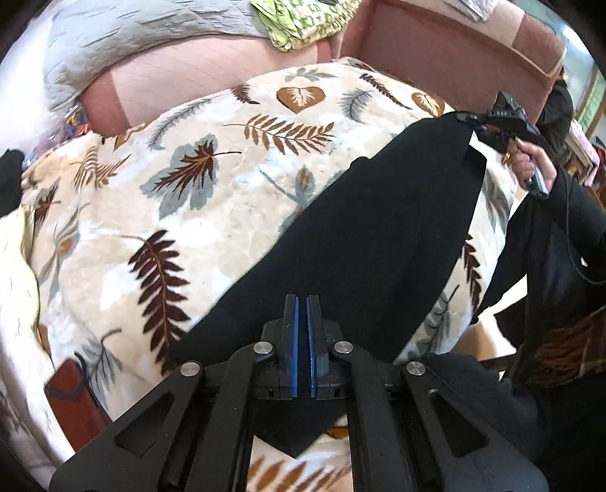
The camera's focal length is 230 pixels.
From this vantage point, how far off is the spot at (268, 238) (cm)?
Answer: 24.4 centimetres
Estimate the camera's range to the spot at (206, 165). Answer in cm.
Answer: 29.3 centimetres
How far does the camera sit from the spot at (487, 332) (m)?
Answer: 0.652 metres
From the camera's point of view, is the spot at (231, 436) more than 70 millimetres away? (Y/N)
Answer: N
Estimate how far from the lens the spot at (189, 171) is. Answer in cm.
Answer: 29.0 centimetres
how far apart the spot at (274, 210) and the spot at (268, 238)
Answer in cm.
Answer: 3.5 centimetres
